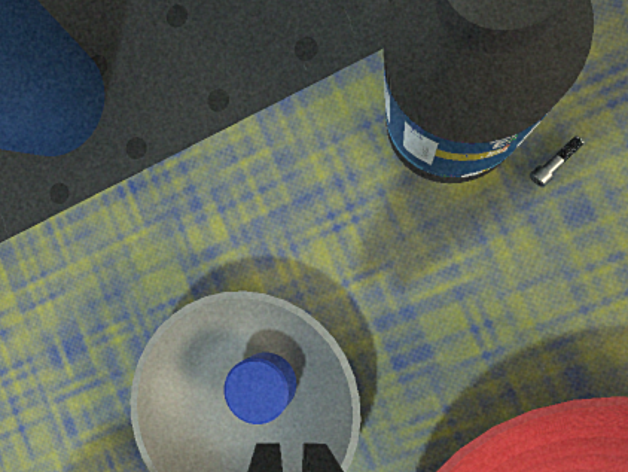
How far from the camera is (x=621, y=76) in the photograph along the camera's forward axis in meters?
0.243

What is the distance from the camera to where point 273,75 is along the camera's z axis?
0.865 feet

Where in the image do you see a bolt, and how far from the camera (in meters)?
[555, 163], 0.237 meters

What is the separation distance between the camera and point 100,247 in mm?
268

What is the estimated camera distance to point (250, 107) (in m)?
0.264

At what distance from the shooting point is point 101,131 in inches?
10.76

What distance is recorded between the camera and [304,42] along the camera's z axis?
0.862 feet

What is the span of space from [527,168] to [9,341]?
0.829 ft

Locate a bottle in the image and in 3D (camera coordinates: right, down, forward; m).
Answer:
[484,45], at (0.039, -0.044, 0.139)

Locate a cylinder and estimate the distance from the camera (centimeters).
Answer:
(259, 387), 22.6 centimeters

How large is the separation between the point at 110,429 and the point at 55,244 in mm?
94

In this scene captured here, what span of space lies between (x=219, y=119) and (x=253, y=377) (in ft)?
0.390

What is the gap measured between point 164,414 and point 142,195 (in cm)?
10.2

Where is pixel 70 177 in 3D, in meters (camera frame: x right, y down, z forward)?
(-0.119, -0.028, 0.274)

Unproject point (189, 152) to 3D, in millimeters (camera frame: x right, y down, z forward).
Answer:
(-58, -39, 265)

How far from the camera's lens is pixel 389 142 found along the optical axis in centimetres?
25.3

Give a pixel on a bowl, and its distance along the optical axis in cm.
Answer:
[200,417], 25.0 cm

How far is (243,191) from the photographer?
0.260 meters
